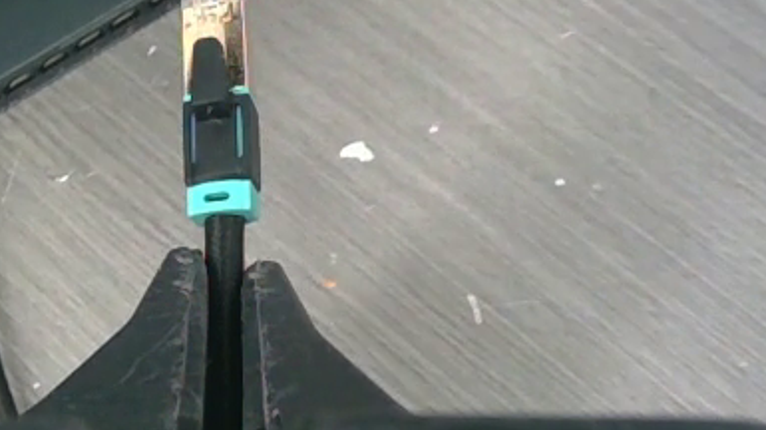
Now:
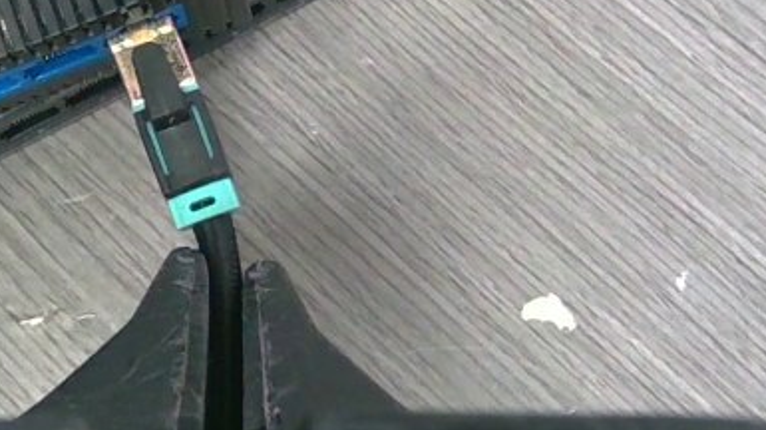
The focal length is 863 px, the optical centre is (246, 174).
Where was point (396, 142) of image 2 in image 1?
[266, 62]
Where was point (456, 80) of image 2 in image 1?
[300, 24]
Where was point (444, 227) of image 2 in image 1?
[295, 109]
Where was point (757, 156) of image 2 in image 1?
[479, 54]
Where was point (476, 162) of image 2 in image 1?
[313, 70]
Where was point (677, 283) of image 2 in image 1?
[432, 131]
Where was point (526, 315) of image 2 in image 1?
[343, 155]
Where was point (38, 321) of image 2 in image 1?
[65, 178]
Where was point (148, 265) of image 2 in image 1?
[126, 142]
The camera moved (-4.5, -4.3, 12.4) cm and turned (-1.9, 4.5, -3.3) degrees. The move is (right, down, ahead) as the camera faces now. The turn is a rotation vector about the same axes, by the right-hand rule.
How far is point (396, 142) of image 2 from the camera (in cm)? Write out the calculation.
Match in image 1: (266, 62)
Lens distortion: small
With the camera's turn undone = (266, 62) rotated by (1.9, -4.5, 3.3) degrees = (205, 32)
Shift in x = 205 - 396 = -191 px
Pixels from centre = 205 - 246 = -41 px
Depth = (focal length * move right - pixels from centre * move ahead) / shift = (863 * (-4.5) - (-41) * 12.4) / (-191) = (-3883.5 - (-508.4)) / (-191) = -3375.1 / (-191) = 17.7 cm
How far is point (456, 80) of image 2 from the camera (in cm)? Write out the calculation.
Match in image 1: (300, 24)
Lens distortion: small
With the camera's turn undone = (300, 24) rotated by (1.9, -4.5, 3.3) degrees = (242, -4)
Shift in x = 242 - 456 = -214 px
Pixels from centre = 242 - 246 = -4 px
Depth = (focal length * move right - pixels from centre * move ahead) / shift = (863 * (-4.5) - (-4) * 12.4) / (-214) = (-3883.5 - (-49.6)) / (-214) = -3833.9 / (-214) = 17.9 cm
